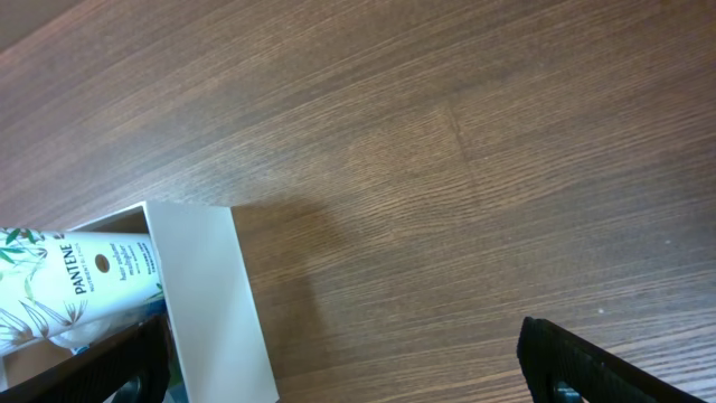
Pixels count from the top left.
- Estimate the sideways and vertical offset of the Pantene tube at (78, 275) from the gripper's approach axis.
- Left by 6.2 inches; down by 2.1 inches
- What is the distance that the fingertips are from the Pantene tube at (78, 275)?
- Approx. 7.5 inches
